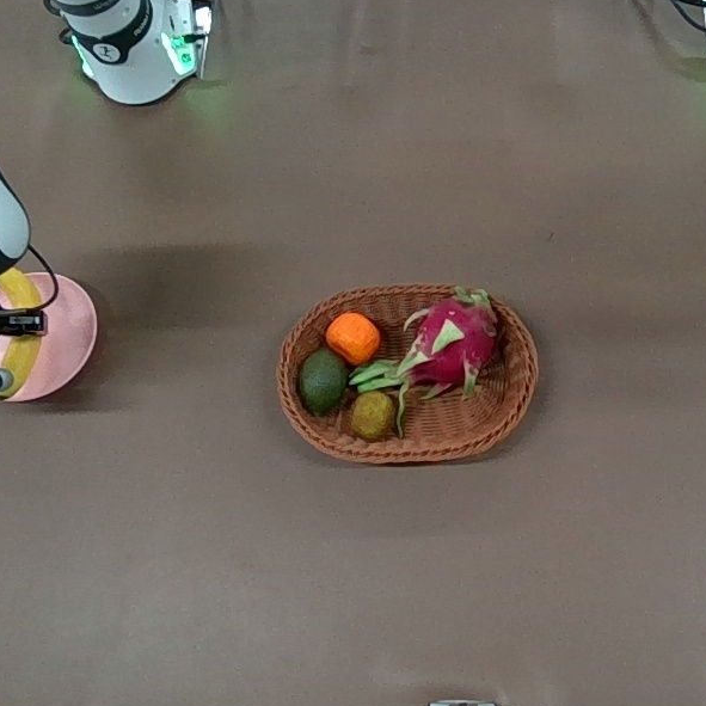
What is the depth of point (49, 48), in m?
1.336
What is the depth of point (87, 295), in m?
1.166
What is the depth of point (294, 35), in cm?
133.9
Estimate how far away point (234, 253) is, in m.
1.197
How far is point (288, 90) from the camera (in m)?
1.301
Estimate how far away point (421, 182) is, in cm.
123.5
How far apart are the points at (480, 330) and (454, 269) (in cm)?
18.8
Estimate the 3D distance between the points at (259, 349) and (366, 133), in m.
0.398
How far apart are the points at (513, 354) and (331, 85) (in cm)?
56.6
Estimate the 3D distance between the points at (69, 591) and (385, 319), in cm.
54.7
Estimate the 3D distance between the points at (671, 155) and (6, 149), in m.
1.066
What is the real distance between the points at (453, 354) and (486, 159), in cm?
38.2
